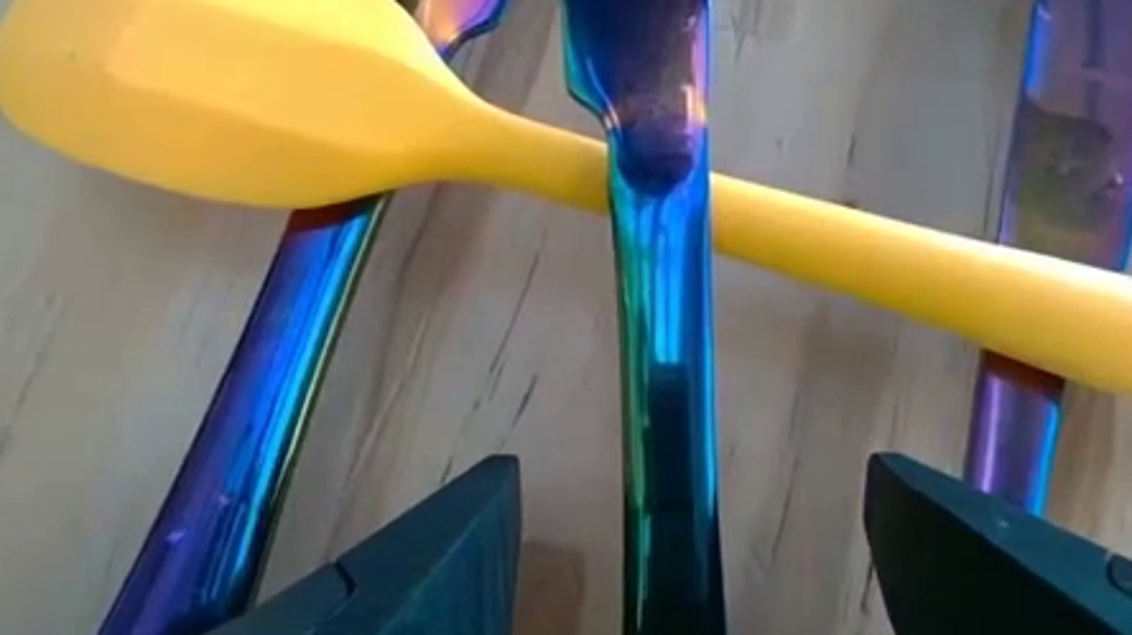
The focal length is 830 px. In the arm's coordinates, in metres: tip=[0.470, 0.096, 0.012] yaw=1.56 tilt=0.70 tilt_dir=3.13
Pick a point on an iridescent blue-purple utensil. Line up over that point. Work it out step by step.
Iridescent blue-purple utensil: pixel (659, 368)
Spot straight below the gripper: (707, 482)
Gap right in the image: about -0.007 m
Gap up in the image: about 0.011 m
Image right, in the arm's axes = (cos(yaw), sin(yaw)) = (cos(1.56), sin(1.56)) = (0.011, 1.000)
Image up, in the arm's axes = (-sin(yaw), cos(yaw)) = (-1.000, 0.011)
Move = gap right * image right + gap up * image up = -0.007 * (0.011, 1.000) + 0.011 * (-1.000, 0.011) = (-0.011, -0.007) m
New position = tip + move = (0.470, 0.096) + (-0.011, -0.007) = (0.459, 0.089) m
Length of the move = sqrt((-0.011)^2 + (-0.007)^2) = 0.013 m
Lined up already (within 0.02 m)? 0.013 < 0.02, so yes
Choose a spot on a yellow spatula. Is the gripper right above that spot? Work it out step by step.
Yellow spatula: pixel (434, 100)
Spot straight below the gripper: (707, 482)
Gap right in the image: about -0.038 m
Gap up in the image: about 0.050 m
Image right, in the arm's axes = (cos(yaw), sin(yaw)) = (cos(1.56), sin(1.56)) = (0.011, 1.000)
Image up, in the arm's axes = (-sin(yaw), cos(yaw)) = (-1.000, 0.011)
Move = gap right * image right + gap up * image up = -0.038 * (0.011, 1.000) + 0.050 * (-1.000, 0.011) = (-0.050, -0.037) m
New position = tip + move = (0.470, 0.096) + (-0.050, -0.037) = (0.420, 0.059) m
Length of the move = sqrt((-0.050)^2 + (-0.037)^2) = 0.062 m
Lined up (within 0.02 m)? 0.062 >= 0.02, so no
